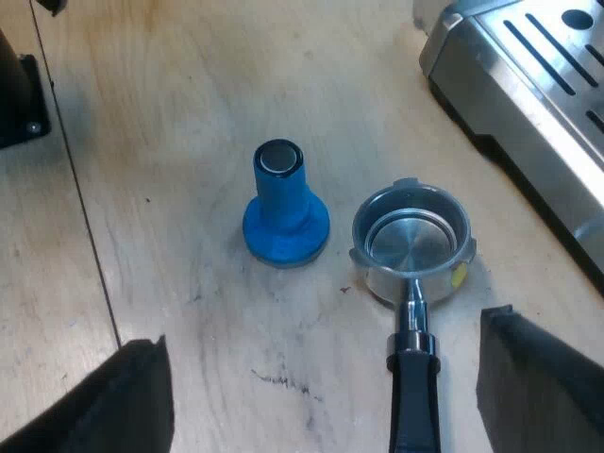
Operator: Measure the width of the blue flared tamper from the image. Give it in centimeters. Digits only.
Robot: 4.3
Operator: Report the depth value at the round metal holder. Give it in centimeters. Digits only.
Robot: 31.2
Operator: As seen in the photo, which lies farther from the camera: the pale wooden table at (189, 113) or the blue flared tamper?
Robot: pale wooden table
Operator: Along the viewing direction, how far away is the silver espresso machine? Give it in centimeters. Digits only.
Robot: 32.1
